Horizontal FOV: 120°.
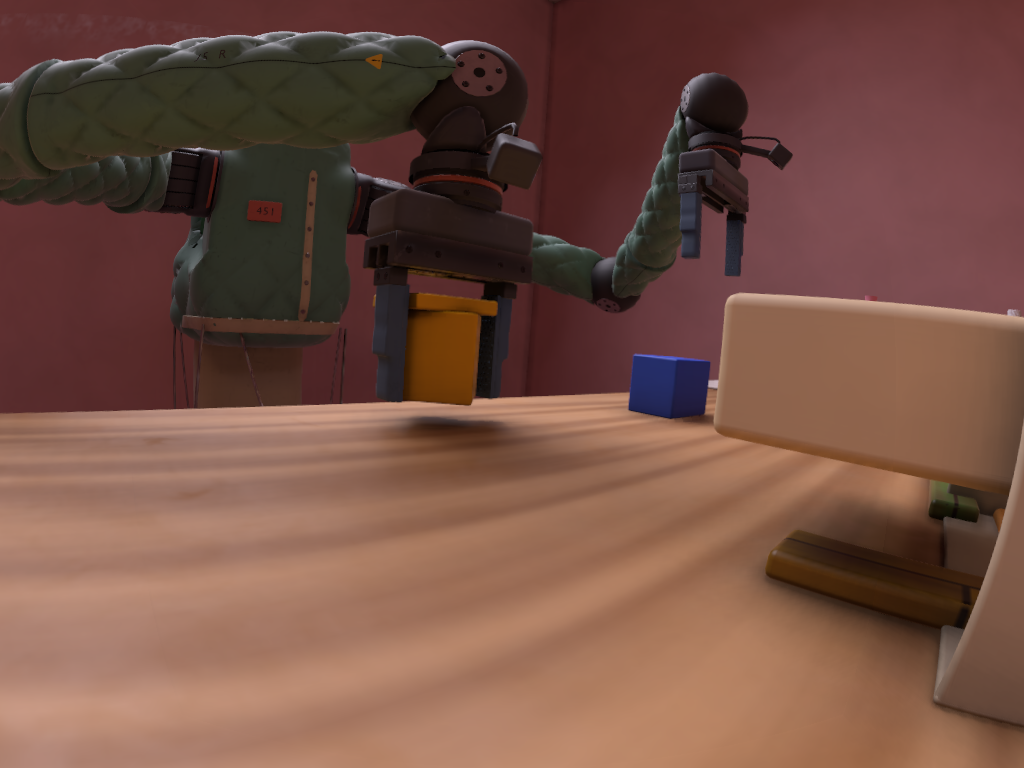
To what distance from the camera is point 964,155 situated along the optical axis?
3.412 feet

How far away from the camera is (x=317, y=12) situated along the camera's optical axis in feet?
5.319

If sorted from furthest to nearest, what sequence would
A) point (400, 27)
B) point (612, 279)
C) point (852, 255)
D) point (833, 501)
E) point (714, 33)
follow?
point (400, 27), point (714, 33), point (852, 255), point (612, 279), point (833, 501)

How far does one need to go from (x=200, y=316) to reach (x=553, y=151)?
228.0cm

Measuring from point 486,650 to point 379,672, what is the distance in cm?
2.4

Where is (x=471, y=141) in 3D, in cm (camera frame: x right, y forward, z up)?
(-2.6, 28.6, 15.5)

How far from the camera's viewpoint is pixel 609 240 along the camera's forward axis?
2284 mm

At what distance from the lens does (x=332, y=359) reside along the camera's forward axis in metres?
1.988

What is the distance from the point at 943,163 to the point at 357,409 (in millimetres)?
1956

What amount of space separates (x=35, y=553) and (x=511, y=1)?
10.464 feet

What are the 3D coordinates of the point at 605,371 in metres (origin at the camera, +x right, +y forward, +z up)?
(0.450, 2.325, 0.060)

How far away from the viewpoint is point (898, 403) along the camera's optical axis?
0.288 ft

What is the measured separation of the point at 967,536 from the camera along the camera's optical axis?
0.445ft

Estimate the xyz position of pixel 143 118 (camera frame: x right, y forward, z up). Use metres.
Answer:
(-0.245, 0.226, 0.176)

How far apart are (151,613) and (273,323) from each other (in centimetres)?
84.8

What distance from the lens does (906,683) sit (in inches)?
2.71

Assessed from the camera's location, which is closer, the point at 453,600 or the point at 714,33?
the point at 453,600

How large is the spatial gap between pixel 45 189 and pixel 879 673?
0.727 meters

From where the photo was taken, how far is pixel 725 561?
14.1cm

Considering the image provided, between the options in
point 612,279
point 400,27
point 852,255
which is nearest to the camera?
point 612,279

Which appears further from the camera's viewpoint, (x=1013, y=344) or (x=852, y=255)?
(x=852, y=255)

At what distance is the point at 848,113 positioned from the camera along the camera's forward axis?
1356mm

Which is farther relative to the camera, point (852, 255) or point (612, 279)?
point (852, 255)
